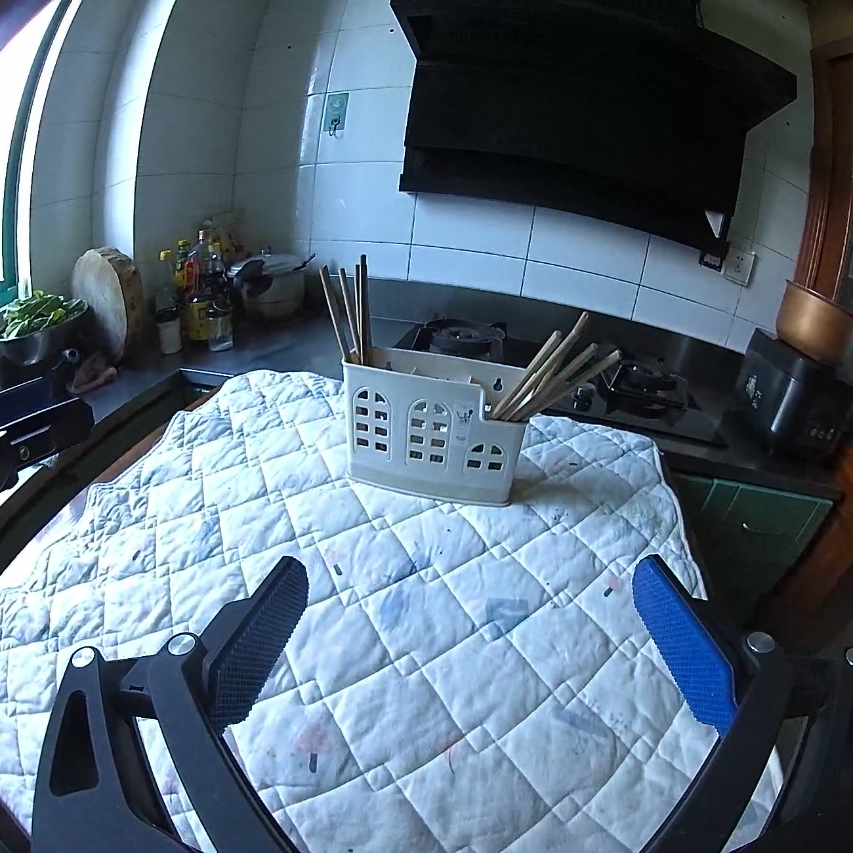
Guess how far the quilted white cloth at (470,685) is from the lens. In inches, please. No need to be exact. Approx. 10 inches
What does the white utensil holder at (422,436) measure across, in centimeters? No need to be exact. Approx. 18 centimeters
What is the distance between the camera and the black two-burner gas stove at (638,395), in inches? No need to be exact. Approx. 33 inches
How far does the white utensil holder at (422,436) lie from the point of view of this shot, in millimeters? Approx. 411 millimeters
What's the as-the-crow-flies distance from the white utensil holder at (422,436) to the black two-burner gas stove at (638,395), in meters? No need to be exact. Approx. 0.60 meters
